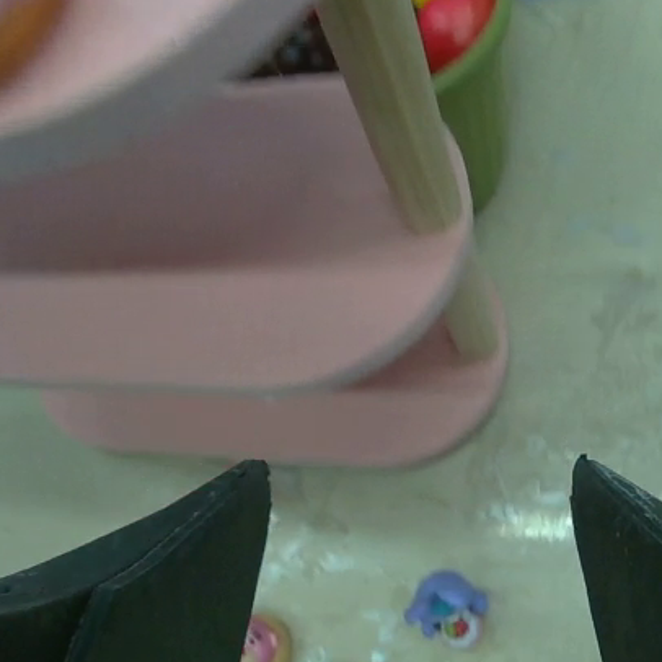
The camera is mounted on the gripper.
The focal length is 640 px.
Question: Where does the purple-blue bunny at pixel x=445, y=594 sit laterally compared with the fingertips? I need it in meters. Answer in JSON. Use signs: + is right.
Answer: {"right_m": 0.014}

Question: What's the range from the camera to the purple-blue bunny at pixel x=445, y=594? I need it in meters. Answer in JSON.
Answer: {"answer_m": 0.379}

